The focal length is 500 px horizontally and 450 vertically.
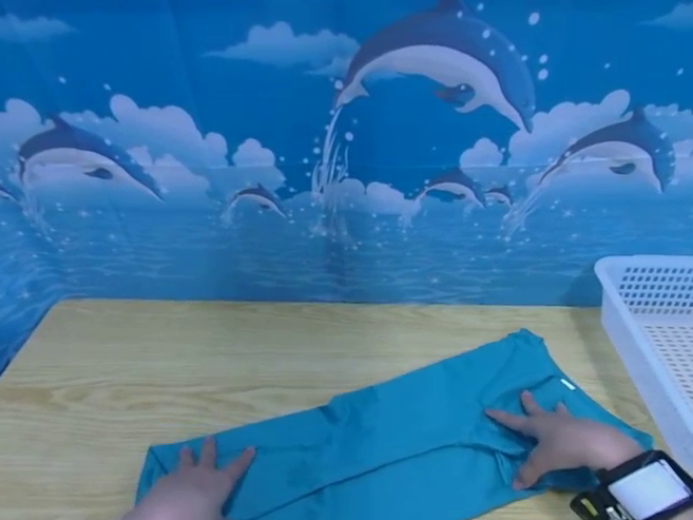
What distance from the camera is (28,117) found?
52.1cm

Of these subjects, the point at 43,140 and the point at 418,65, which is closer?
the point at 418,65

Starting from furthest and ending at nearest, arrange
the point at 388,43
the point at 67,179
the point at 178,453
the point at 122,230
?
the point at 122,230
the point at 67,179
the point at 178,453
the point at 388,43

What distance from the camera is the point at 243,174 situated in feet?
1.88

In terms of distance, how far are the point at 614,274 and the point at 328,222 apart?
389mm

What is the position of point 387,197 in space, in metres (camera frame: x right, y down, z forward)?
(0.048, -0.079, 0.590)

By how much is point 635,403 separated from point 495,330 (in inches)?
7.50

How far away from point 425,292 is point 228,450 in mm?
359

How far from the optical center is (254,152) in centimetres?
55.2

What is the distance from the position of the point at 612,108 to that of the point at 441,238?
233mm

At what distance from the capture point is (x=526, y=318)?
719mm

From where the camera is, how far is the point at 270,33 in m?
0.46

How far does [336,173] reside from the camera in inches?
22.70

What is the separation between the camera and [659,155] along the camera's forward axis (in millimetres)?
564

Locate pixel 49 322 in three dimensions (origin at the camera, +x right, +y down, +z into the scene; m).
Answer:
(-0.419, 0.098, 0.700)

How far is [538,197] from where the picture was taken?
1.933 ft

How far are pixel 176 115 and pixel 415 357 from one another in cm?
41.5

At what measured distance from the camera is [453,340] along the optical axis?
668 millimetres

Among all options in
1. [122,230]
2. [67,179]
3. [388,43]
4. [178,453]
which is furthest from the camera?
[122,230]

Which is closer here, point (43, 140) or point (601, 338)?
point (43, 140)

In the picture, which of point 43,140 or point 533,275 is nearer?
point 43,140

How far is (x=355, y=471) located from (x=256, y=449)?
0.11 metres

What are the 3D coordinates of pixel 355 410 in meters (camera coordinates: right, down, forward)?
(0.010, 0.195, 0.571)
